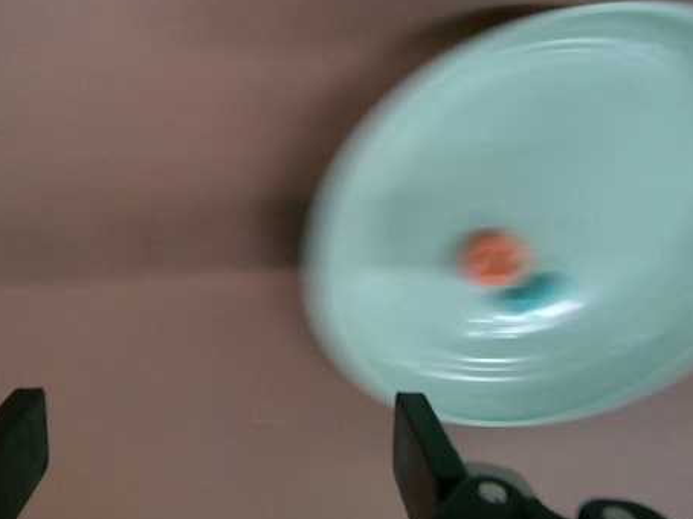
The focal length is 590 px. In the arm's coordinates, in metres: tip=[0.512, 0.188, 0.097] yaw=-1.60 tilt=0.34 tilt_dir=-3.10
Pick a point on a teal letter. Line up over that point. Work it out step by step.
Teal letter: at (530, 290)
Spot straight below the gripper: (231, 223)
Error right in the image ≈ 0.136 m
Error up in the image ≈ -0.036 m
Image right, in the arm's axes = (cos(yaw), sin(yaw)) = (cos(-1.60), sin(-1.60)) = (-0.029, -1.000)
Image up, in the arm's axes = (-sin(yaw), cos(yaw)) = (1.000, -0.029)
Move = error right × image right + error up × image up = 0.136 × (-0.029, -1.000) + (-0.036) × (1.000, -0.029) = (-0.040, -0.135) m
New position = tip + move = (0.512, 0.188) + (-0.040, -0.135) = (0.472, 0.053) m
Distance to move = √((-0.040)² + (-0.135)²) = 0.141 m
Lined up already (within 0.02 m)? 0.141 ≥ 0.02, so no
